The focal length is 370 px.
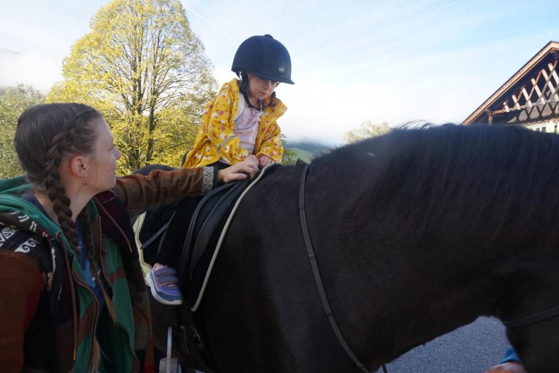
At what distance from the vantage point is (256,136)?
2.69m

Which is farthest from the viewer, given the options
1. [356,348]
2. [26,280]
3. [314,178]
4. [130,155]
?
[130,155]

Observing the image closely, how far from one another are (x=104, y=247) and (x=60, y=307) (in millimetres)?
406

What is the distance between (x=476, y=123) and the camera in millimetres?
1368

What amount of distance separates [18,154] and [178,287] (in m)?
0.92

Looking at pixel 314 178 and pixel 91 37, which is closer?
pixel 314 178

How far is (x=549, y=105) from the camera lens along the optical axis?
11672 millimetres

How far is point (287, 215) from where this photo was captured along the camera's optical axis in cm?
152

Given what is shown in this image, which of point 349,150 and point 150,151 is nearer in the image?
point 349,150

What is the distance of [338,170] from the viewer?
1.50 metres

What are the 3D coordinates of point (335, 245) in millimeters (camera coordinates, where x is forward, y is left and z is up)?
(1363, -207, -218)

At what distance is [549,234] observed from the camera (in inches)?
41.9

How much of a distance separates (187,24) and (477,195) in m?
16.6

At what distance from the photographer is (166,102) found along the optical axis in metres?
14.6

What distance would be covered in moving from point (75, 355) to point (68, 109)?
890 mm

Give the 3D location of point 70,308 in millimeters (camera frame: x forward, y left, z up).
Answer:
(1225, 689, -401)

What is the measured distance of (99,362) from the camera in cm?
159

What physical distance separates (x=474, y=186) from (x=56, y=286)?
1354mm

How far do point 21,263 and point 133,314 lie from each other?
70cm

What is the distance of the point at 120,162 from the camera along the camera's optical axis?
45.9 ft

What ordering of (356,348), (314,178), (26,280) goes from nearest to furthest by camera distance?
(26,280)
(356,348)
(314,178)

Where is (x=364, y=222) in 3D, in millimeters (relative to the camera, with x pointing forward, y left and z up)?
(1326, -303, -130)

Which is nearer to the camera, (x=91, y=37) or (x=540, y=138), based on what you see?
(x=540, y=138)
